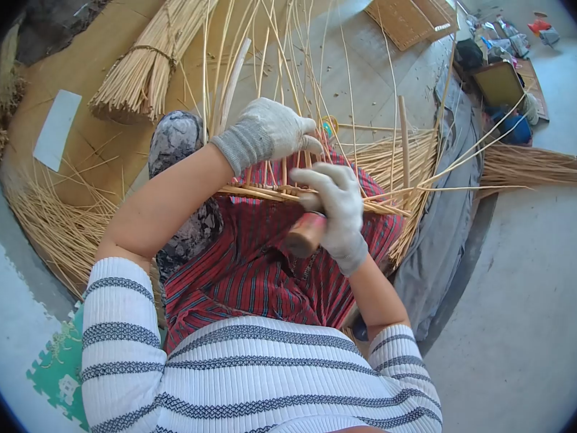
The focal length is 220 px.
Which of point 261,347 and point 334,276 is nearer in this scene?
point 261,347

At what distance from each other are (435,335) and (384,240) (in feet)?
3.699

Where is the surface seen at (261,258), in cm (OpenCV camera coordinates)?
(-6.1, 9.2, 48.4)

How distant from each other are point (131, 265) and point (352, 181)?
29.5 centimetres

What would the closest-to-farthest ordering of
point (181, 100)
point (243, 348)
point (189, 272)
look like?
point (243, 348) < point (189, 272) < point (181, 100)

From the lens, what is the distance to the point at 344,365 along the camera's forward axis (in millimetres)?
230

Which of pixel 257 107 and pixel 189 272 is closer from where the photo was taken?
pixel 257 107

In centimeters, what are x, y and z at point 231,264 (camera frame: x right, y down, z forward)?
(-11.5, 9.7, 43.1)

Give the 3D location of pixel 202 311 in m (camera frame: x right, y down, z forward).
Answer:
(-0.143, 0.158, 0.326)

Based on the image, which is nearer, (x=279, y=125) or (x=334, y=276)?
(x=279, y=125)

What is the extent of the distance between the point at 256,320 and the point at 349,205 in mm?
193

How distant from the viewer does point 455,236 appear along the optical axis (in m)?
1.049

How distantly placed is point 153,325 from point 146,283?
0.050 metres

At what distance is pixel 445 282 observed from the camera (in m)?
1.113

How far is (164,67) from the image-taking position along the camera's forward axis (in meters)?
0.539

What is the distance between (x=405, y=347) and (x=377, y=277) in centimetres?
13.8

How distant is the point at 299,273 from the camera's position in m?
0.507

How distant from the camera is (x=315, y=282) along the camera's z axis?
1.607ft

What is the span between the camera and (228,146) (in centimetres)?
25.4

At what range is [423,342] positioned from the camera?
1.068 metres

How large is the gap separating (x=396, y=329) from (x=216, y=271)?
1.157ft

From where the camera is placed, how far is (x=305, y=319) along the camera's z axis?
0.387 m

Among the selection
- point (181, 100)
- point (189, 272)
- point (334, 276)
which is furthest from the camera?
point (181, 100)
